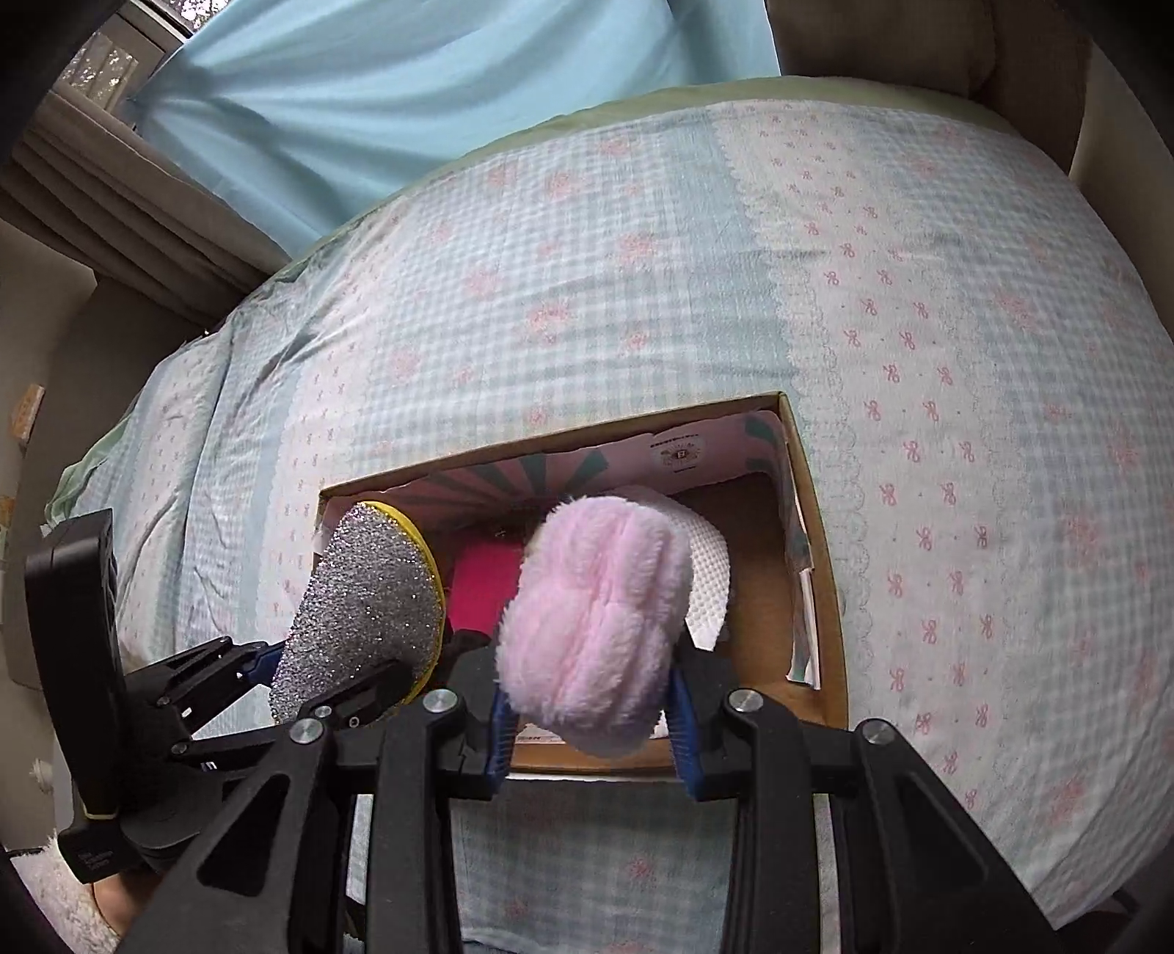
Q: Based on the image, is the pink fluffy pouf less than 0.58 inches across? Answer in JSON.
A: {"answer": false}
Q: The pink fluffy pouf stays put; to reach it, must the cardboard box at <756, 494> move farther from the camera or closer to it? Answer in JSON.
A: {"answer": "closer"}
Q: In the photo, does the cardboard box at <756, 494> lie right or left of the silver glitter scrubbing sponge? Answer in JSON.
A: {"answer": "right"}
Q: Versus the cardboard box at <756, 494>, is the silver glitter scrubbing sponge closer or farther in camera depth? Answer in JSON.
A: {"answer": "closer"}
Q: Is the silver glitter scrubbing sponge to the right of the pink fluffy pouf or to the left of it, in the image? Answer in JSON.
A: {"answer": "left"}
